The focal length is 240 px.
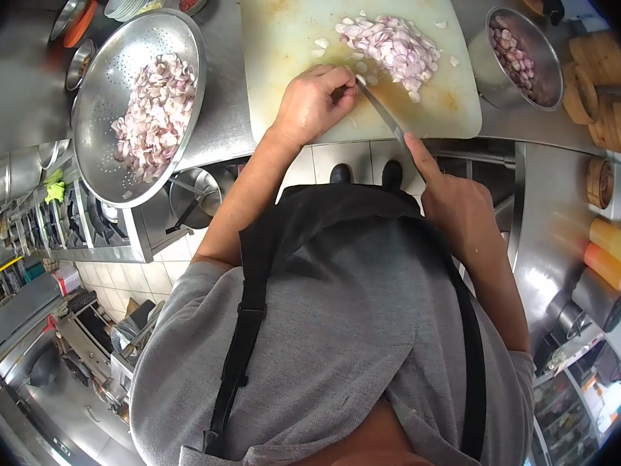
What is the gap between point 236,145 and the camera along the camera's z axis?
39.6cm

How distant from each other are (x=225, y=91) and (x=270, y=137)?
0.172 m

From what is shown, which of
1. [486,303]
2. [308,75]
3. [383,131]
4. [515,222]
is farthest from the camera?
[515,222]

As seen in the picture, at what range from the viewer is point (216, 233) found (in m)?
0.312

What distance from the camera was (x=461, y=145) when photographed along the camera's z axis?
922 millimetres

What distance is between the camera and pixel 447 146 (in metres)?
0.985

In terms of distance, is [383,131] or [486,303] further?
[383,131]

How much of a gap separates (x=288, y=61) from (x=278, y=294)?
347 millimetres

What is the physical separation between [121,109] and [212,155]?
0.914ft

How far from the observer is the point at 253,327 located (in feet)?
0.547

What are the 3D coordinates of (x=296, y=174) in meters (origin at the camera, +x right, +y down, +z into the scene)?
(-0.073, -0.301, 1.200)

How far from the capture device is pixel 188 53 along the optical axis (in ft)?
0.984

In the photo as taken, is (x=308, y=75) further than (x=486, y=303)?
Yes

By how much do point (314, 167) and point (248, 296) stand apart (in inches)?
44.93

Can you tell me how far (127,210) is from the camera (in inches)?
23.93

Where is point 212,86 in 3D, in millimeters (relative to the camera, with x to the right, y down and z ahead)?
(-190, -285, 373)

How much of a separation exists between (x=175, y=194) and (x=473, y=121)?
3.116 ft

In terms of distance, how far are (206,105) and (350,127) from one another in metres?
0.283

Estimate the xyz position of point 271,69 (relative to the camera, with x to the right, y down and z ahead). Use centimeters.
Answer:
(-6.2, -26.4, 31.7)

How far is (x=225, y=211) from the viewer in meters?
0.318

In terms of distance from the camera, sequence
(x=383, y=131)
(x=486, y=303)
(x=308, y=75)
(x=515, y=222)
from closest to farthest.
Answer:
(x=486, y=303), (x=308, y=75), (x=383, y=131), (x=515, y=222)

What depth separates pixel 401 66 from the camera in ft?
0.913
